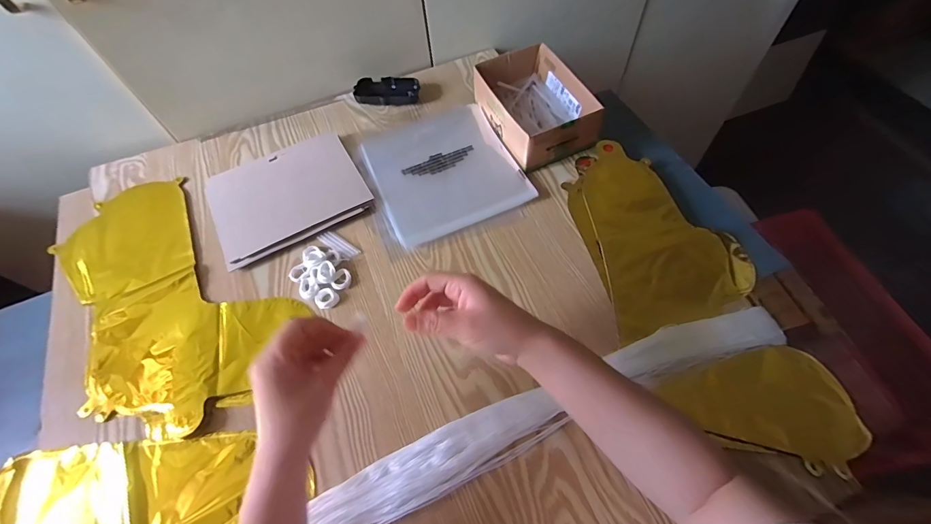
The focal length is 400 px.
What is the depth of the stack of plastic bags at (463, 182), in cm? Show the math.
Edges: (385, 212), (516, 160)
Physical size ≈ 21.2 cm
Apparent size = √((516 - 385)² + (212 - 160)²) = 141 px
Depth = focal length · physical size / apparent size = 400 · 21.2 / 141 = 60.1 cm
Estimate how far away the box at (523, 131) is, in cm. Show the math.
Edges: (507, 52), (571, 155)
Physical size ≈ 18.7 cm
Apparent size = √((571 - 507)² + (155 - 52)²) = 121 px
Depth = focal length · physical size / apparent size = 400 · 18.7 / 121 = 61.8 cm
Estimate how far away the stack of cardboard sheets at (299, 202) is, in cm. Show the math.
Edges: (216, 231), (356, 167)
Physical size ≈ 22.7 cm
Apparent size = √((356 - 216)² + (231 - 167)²) = 154 px
Depth = focal length · physical size / apparent size = 400 · 22.7 / 154 = 59.0 cm
